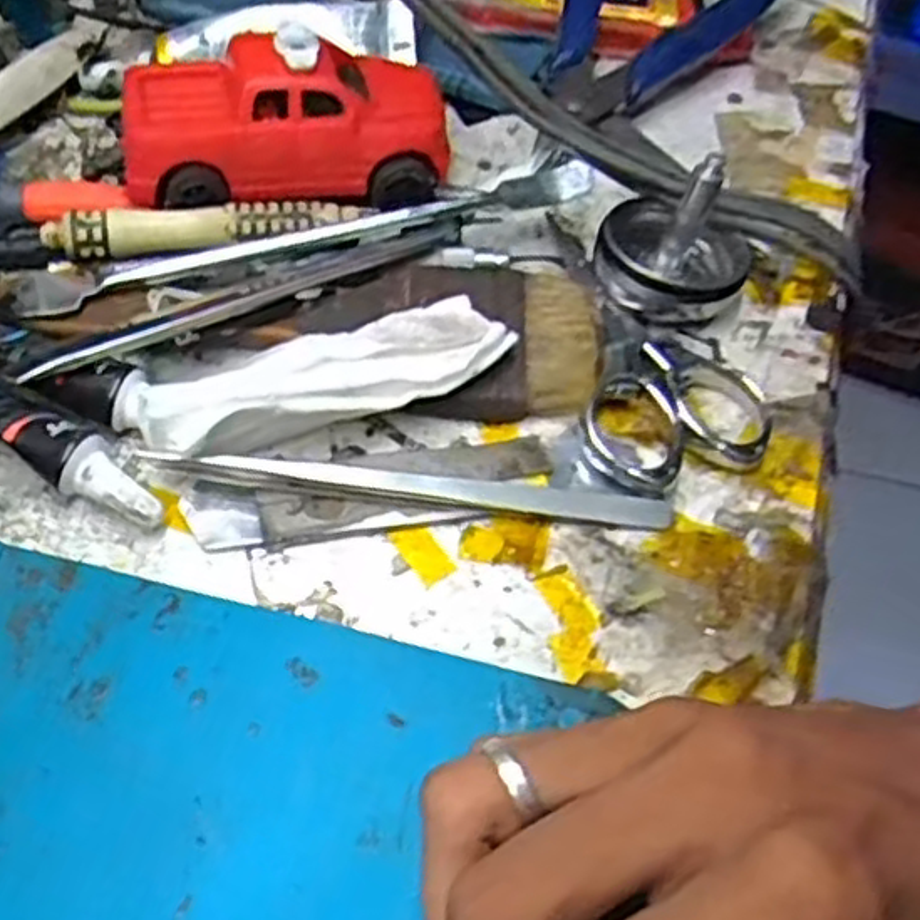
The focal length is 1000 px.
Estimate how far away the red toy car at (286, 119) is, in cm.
28.9
